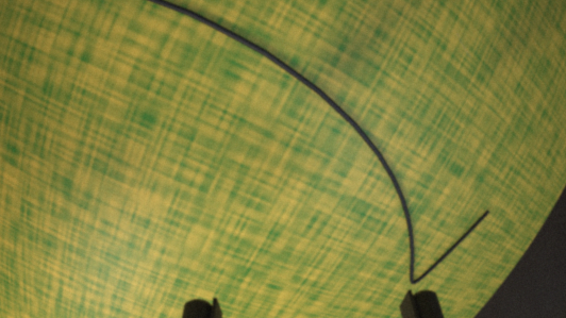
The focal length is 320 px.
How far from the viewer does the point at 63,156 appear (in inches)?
6.03

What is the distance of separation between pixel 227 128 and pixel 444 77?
13.0 centimetres

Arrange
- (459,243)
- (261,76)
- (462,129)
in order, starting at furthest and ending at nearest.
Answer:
(459,243) > (462,129) > (261,76)

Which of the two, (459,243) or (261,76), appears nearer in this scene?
(261,76)

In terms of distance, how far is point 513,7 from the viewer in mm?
161

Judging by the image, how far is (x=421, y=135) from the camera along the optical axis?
181mm

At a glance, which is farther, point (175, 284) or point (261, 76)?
point (175, 284)

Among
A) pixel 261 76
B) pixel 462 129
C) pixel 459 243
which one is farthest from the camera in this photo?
pixel 459 243

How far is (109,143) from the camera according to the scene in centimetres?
15.5

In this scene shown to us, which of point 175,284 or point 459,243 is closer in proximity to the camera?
point 175,284

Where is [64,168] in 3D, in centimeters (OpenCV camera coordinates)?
(-12.7, 0.5, 15.5)

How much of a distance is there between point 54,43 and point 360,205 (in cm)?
20.1

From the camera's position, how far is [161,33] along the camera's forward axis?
14.2 cm

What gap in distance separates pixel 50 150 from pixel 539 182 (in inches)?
14.38

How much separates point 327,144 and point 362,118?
24 millimetres

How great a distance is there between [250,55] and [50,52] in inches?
4.35

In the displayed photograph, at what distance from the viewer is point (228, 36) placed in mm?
148

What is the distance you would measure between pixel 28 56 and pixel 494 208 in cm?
33.4

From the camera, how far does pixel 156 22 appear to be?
0.458ft

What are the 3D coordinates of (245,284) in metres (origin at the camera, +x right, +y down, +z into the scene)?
(-0.025, 0.083, 0.199)

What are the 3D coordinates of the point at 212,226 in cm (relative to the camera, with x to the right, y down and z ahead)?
(-4.1, 3.9, 18.1)

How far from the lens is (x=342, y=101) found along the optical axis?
16.7cm

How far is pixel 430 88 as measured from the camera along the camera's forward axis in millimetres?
172
